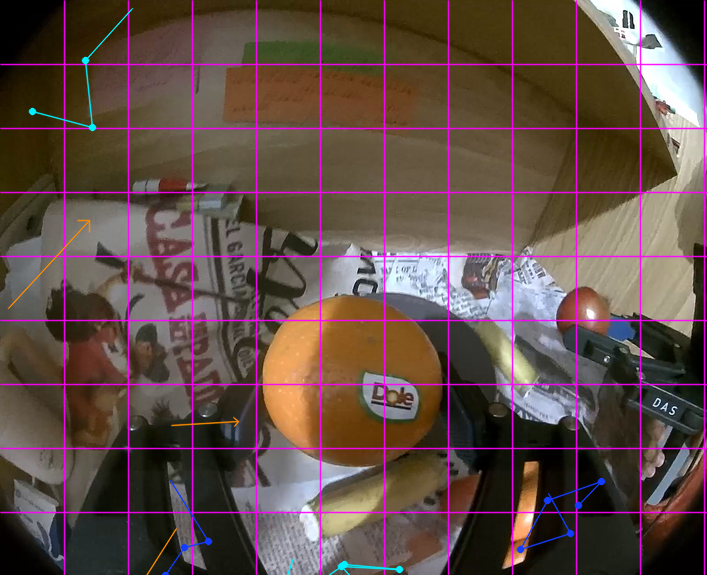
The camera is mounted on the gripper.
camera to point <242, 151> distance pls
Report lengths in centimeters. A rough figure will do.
about 25 centimetres
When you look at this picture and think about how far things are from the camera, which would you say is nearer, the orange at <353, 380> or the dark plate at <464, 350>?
the orange
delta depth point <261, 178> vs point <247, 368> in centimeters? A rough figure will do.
about 4 centimetres
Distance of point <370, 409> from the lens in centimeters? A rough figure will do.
about 7 centimetres
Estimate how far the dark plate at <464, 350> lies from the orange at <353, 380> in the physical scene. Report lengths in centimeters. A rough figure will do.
about 26 centimetres
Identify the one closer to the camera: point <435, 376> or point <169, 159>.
point <435, 376>
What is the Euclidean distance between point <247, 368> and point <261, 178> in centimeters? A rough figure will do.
about 20 centimetres
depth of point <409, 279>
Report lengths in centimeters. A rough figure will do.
about 40 centimetres
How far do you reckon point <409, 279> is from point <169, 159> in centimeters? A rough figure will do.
about 36 centimetres
